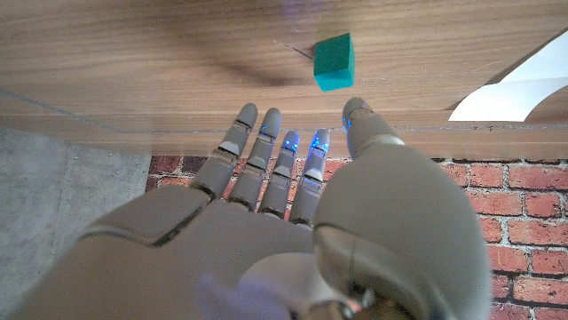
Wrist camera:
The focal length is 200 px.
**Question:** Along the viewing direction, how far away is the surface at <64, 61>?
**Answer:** Maybe 183 millimetres.

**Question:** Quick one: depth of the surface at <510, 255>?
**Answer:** Maybe 531 millimetres.

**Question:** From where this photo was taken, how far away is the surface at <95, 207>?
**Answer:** Roughly 568 millimetres.

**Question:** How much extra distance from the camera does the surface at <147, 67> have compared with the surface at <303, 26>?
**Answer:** 50 millimetres behind.

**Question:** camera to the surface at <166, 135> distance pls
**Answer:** It's roughly 407 millimetres from the lens.

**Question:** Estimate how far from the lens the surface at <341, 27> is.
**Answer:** Roughly 137 millimetres.

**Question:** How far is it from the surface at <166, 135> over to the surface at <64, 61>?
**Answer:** Looks like 231 millimetres.

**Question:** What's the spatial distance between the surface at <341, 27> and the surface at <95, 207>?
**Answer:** It comes to 757 millimetres.

